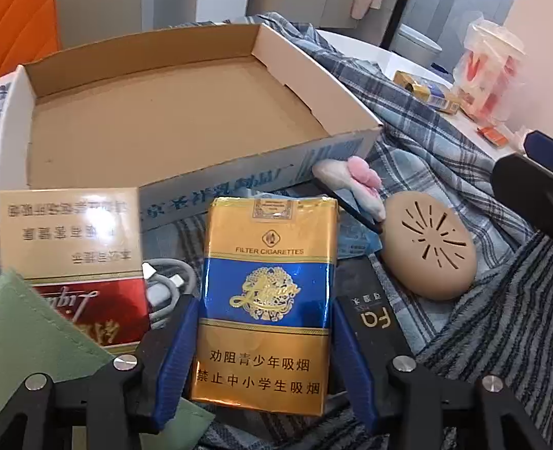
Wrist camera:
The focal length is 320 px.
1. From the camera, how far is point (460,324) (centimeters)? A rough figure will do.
14 cm
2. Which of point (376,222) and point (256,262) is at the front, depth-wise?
Point (256,262)
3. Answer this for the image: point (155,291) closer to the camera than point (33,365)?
No
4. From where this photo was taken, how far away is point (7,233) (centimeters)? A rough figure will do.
8 cm
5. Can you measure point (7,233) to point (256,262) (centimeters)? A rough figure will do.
10 cm
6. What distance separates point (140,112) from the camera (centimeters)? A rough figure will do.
22 cm
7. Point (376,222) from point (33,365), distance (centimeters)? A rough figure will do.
19 cm
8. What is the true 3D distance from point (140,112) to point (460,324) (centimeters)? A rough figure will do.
26 cm
